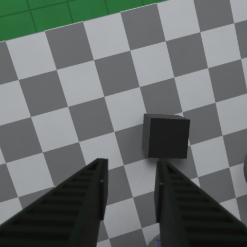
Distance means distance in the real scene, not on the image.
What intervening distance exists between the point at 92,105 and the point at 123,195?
113 millimetres

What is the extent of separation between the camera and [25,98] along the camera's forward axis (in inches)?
12.18

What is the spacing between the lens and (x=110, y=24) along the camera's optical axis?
0.307 meters

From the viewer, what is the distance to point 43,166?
0.322m

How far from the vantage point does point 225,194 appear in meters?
0.350

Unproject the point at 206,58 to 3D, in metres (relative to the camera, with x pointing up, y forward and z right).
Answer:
(0.075, 0.323, 0.096)

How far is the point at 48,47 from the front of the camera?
30.4 centimetres

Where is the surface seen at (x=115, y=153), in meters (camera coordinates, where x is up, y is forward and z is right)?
(-0.035, 0.328, -0.009)

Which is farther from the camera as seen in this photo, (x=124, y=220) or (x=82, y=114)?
(x=124, y=220)

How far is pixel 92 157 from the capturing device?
1.069 feet

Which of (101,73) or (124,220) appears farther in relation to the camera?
(124,220)

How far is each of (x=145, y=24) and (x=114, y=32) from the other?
3.5 cm

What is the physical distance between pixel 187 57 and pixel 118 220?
8.24 inches

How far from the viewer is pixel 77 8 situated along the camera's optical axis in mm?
302

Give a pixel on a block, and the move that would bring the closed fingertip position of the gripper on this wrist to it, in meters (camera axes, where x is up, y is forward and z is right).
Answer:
(165,136), offset (0.009, 0.177, 0.040)

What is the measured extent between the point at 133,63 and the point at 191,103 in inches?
3.24

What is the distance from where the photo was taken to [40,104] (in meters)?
0.312
